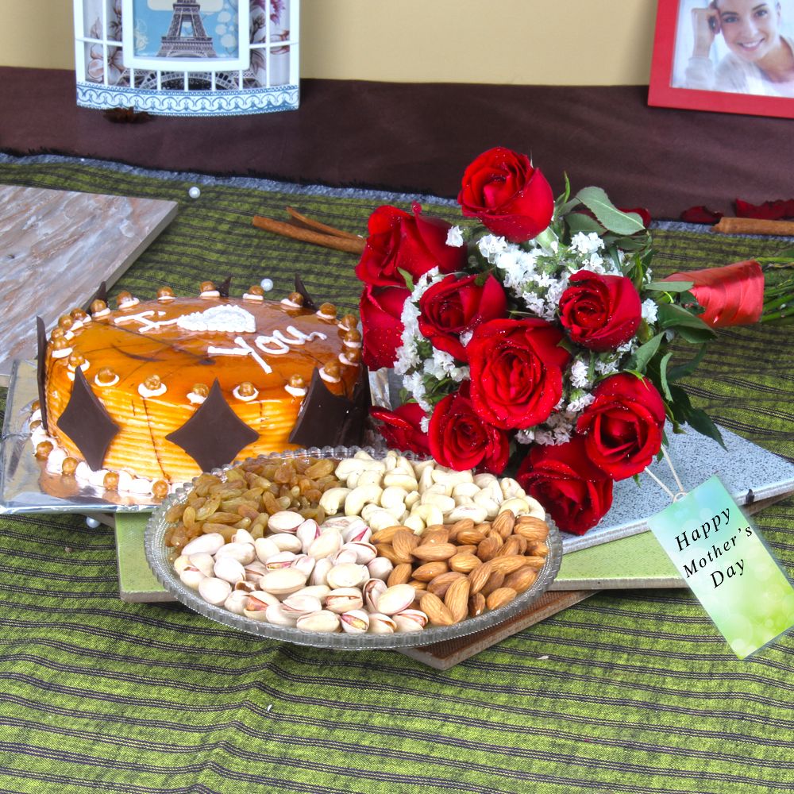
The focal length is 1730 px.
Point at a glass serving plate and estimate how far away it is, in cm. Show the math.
Position in the image: (319, 637)
Endpoints: (148, 558), (535, 599)
Span in the image = √((535 − 148)² + (599 − 558)²) = 389 px
True span ≈ 18.2 cm
Distance = focal length × true span / span in the image = 1730 × 18.2 / 389 = 80.9 cm
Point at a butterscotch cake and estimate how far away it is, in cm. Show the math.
Position in the image: (186, 385)
Endpoints: (33, 416), (360, 347)
Span in the image = √((360 − 33)² + (416 − 347)²) = 334 px
True span ≈ 18.5 cm
Distance = focal length × true span / span in the image = 1730 × 18.5 / 334 = 95.8 cm
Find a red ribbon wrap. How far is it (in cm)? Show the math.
Position in the image: (727, 293)
Endpoints: (664, 279), (763, 299)
Span in the image = √((763 − 664)² + (299 − 279)²) = 101 px
True span ≈ 6.6 cm
Distance = focal length × true span / span in the image = 1730 × 6.6 / 101 = 113.0 cm
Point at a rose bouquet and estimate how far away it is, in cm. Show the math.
Position in the image: (537, 335)
Endpoints: (359, 262), (718, 430)
Span in the image = √((718 − 359)² + (430 − 262)²) = 396 px
True span ≈ 20.6 cm
Distance = focal length × true span / span in the image = 1730 × 20.6 / 396 = 90.0 cm
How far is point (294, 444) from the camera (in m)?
0.957
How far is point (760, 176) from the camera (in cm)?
147.2
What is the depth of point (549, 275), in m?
0.889
